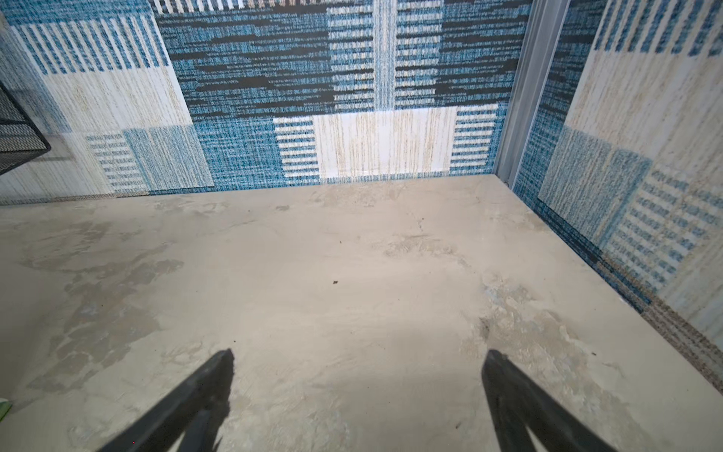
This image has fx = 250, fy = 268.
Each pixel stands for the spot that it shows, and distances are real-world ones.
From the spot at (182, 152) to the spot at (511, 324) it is 0.569 m.
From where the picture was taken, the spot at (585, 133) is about 0.330 m away.
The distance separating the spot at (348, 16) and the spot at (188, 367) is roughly 0.451 m.
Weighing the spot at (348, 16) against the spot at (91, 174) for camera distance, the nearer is the spot at (348, 16).
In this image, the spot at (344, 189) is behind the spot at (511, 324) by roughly 0.219 m.
